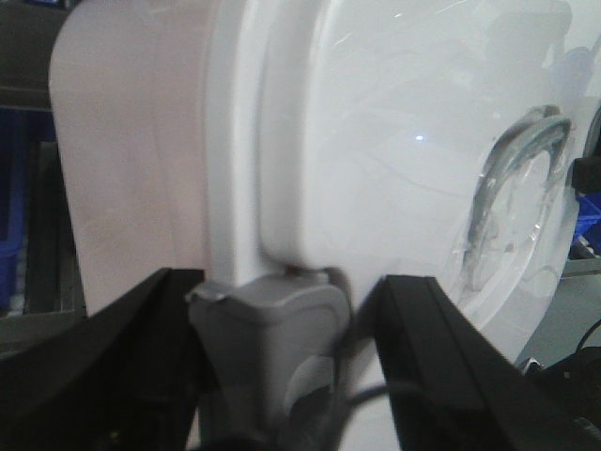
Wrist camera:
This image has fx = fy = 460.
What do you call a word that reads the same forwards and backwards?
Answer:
A word that reads the same forwards and backwards is called a palindrome.
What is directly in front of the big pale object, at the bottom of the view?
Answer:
Dark, blurry gripper-like parts are in front of the big pale object.
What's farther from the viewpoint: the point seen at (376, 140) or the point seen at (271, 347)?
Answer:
The point seen at (376, 140).
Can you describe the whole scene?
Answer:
A large, glossy white object with rounded edges fills most of the view, with a round, ring-like feature on its right side. Dark, blurry parts that look like a gripper are at the bottom, and patches of blue show at the left and right edges.
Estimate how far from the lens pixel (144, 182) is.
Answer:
0.131 metres.
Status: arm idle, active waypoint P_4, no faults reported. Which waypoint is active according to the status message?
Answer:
The active waypoint is P_4.
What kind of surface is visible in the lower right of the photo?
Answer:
A plain grey surface
